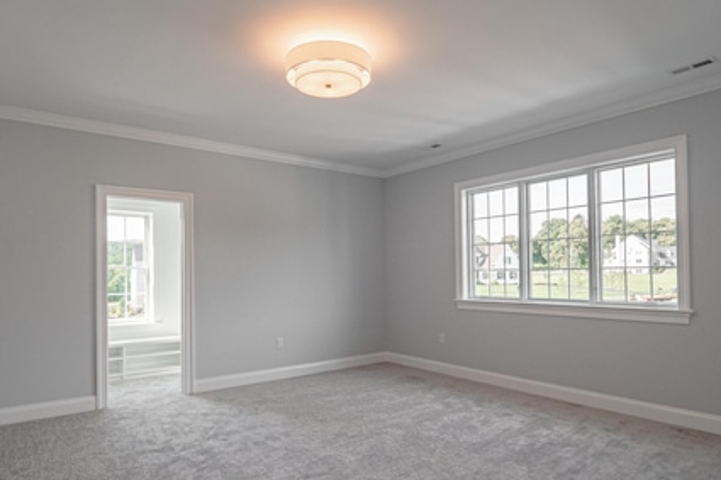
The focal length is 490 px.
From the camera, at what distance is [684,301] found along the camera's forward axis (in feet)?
12.6

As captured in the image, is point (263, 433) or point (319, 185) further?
point (319, 185)

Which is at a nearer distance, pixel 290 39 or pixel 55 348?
pixel 290 39

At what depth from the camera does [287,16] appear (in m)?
2.77

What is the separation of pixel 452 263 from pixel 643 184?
2158 mm

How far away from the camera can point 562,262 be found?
4798mm

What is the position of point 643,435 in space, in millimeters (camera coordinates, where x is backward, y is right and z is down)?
(-3565, 2095, 1452)

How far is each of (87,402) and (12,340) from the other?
82 centimetres

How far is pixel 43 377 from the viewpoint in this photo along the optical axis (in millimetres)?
4063

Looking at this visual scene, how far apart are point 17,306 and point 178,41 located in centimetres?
268

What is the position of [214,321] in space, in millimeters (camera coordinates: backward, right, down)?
(-5096, -1550, 873)

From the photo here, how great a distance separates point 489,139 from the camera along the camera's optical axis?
5.32 meters

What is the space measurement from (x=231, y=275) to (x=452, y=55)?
323cm

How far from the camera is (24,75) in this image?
3.43 meters

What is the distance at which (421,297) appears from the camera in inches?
241

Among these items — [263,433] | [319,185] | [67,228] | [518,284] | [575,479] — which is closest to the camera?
[575,479]

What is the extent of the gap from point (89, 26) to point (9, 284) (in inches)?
94.4

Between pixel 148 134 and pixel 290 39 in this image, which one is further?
pixel 148 134

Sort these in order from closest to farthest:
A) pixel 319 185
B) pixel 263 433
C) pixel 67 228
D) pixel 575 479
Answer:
1. pixel 575 479
2. pixel 263 433
3. pixel 67 228
4. pixel 319 185

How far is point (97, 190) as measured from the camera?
4464 mm

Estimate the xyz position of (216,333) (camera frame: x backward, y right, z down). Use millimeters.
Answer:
(-5099, -1535, 1001)

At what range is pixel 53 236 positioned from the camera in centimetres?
423

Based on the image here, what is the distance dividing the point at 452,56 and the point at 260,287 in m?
3.27
